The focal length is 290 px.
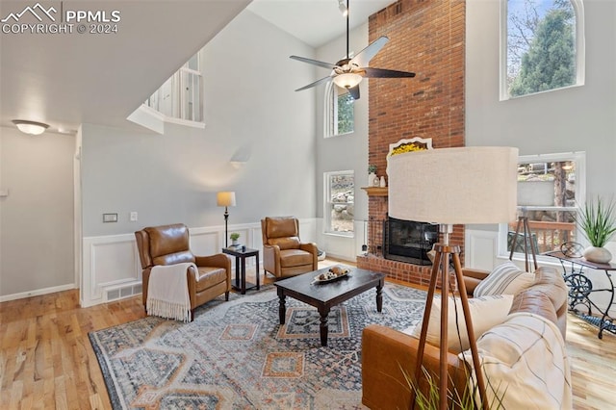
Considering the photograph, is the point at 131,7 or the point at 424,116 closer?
the point at 131,7

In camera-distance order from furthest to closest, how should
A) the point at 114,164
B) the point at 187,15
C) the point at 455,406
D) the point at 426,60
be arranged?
the point at 426,60, the point at 114,164, the point at 187,15, the point at 455,406

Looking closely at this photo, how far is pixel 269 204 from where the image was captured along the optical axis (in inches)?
223

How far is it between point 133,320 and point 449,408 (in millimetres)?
3179

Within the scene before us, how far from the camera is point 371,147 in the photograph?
5.45 metres

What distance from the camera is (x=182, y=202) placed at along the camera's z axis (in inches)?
176

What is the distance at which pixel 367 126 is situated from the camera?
5582 millimetres

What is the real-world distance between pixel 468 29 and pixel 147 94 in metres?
4.48

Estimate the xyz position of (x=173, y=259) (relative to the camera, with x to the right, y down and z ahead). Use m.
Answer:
(-1.67, 0.68, 3.56)

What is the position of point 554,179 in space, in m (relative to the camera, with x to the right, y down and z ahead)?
(3.09, -0.32, 3.58)

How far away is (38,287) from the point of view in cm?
392

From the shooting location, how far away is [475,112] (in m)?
4.18

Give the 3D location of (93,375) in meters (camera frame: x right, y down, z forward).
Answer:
(-1.63, 1.30, 2.18)

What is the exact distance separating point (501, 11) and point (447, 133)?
5.70ft

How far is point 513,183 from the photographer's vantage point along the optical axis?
101cm

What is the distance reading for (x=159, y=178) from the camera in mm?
4223

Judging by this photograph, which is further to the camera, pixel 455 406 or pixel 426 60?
pixel 426 60

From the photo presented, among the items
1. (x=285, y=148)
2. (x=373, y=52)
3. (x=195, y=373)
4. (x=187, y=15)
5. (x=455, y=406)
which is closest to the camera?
(x=455, y=406)

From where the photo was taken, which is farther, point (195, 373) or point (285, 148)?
point (285, 148)

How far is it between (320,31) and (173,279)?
554cm

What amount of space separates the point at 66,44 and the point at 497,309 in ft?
9.45

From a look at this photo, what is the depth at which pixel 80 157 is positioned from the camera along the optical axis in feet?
11.9

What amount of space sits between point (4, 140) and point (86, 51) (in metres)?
3.05
